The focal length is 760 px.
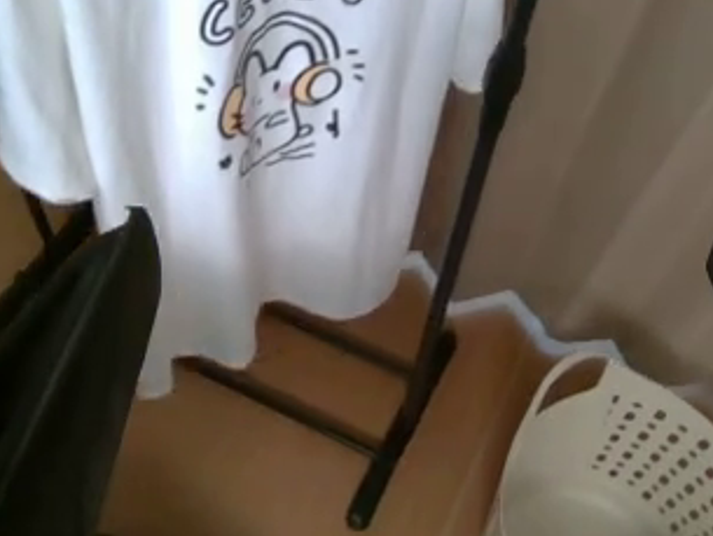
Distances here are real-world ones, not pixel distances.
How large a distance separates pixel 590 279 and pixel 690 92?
0.427 metres

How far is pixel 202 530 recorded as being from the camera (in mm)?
1194

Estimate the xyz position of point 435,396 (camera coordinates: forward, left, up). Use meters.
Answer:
(1.354, -0.145, -0.232)

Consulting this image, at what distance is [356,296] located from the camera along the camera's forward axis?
43.79 inches

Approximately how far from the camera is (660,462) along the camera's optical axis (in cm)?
109.9

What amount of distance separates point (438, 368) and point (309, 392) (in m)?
0.241

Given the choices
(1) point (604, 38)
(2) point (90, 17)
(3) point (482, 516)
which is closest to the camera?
(2) point (90, 17)

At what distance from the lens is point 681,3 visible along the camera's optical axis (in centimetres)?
81.5

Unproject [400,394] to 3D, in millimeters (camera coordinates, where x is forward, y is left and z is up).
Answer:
(1350, -81, -227)

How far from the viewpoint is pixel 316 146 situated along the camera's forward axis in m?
0.901

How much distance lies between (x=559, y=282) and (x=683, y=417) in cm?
34.9

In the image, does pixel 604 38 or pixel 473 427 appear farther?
pixel 473 427

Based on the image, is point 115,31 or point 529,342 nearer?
point 115,31

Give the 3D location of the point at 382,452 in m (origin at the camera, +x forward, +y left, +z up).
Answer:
(1.266, -0.044, -0.312)

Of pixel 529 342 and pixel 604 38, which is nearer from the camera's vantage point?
pixel 604 38

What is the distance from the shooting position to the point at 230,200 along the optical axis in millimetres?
847

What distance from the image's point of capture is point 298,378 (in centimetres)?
135.5

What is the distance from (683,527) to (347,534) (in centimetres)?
51.8

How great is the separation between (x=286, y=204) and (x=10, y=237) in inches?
30.30

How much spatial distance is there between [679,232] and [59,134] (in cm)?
83.4

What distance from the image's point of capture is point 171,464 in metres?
1.248

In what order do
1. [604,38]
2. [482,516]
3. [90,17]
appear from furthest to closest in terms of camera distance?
[482,516]
[604,38]
[90,17]

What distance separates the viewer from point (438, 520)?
4.035ft
